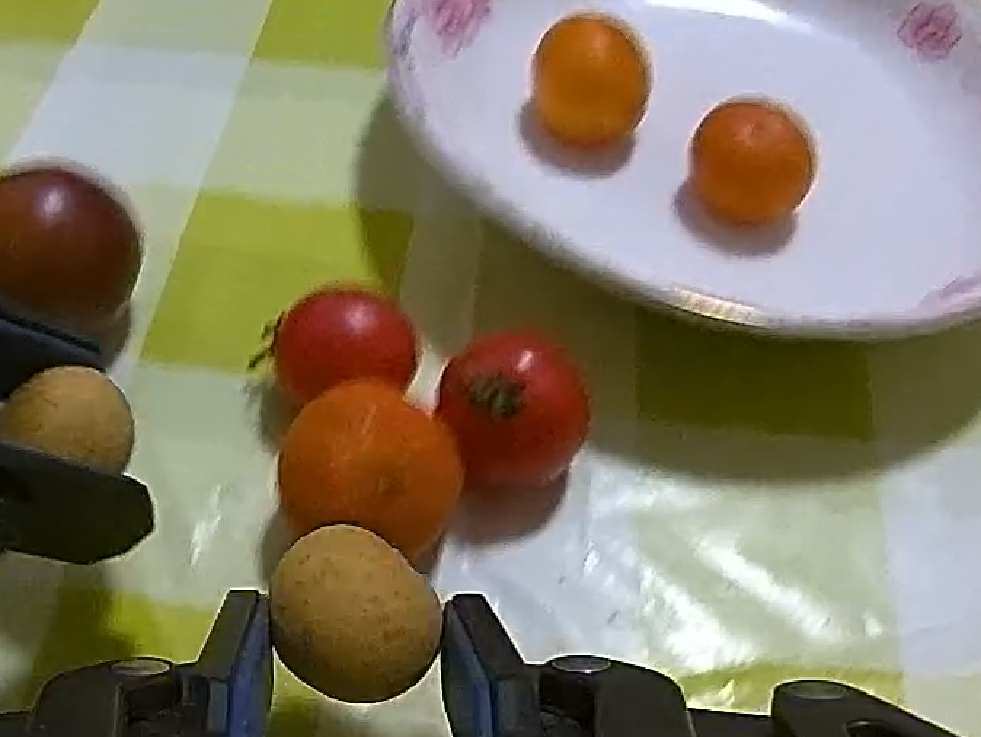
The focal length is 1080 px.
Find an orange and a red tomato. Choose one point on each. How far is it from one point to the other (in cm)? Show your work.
Orange: pixel (370, 459), depth ≈ 18.6 cm
Red tomato: pixel (515, 407), depth ≈ 19.4 cm
Offset across the image ≈ 2.8 cm
Depth offset = 19.4 - 18.6 = 0.8 cm
Straight-line distance = √(offset across the image² + depth offset²) = √(2.8² + 0.8²) = 2.9 cm
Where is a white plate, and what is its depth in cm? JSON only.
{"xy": [943, 203], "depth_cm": 25.0}
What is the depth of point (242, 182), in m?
0.272
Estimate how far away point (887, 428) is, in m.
0.219
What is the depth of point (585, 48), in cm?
25.6
